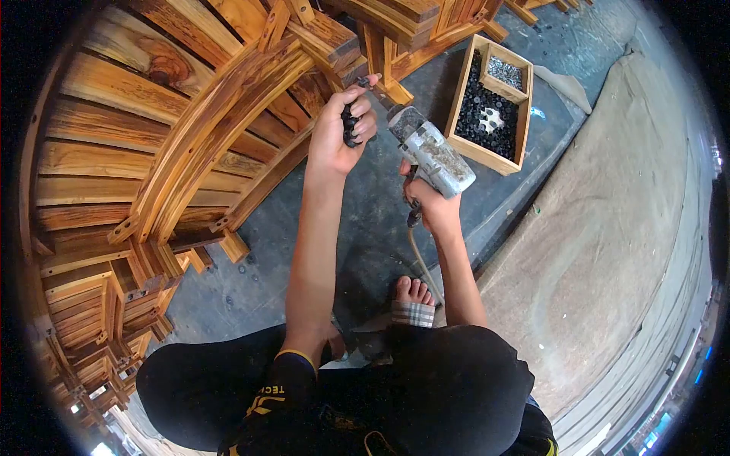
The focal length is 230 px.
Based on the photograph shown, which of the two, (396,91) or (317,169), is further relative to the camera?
(396,91)

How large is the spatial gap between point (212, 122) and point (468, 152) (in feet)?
1.691

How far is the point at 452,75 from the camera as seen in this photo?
52.5cm

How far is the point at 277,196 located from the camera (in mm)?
566

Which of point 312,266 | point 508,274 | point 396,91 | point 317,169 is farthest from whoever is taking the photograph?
point 508,274

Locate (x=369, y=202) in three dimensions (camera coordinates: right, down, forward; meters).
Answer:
(-0.001, -0.069, 0.563)

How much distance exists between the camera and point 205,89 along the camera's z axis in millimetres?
207

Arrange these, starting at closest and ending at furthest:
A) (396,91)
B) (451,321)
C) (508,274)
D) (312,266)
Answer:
(312,266)
(451,321)
(396,91)
(508,274)

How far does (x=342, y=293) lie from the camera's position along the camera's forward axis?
0.586m

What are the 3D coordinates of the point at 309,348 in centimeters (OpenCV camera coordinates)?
(-8.4, 16.4, 28.9)

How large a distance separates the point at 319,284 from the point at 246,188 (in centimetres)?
35.9

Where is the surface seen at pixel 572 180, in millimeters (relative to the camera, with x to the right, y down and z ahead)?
(623, -155, 505)

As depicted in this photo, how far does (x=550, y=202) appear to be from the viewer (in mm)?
508

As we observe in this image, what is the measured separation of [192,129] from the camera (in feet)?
0.736

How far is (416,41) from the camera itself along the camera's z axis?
1.516 ft

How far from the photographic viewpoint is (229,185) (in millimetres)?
470

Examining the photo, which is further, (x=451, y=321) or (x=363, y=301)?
(x=363, y=301)

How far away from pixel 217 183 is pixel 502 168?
0.673 m

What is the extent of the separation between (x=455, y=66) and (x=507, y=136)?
0.847 ft

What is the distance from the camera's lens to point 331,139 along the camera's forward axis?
266mm

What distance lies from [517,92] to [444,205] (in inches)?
18.21

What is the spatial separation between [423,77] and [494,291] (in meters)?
0.616
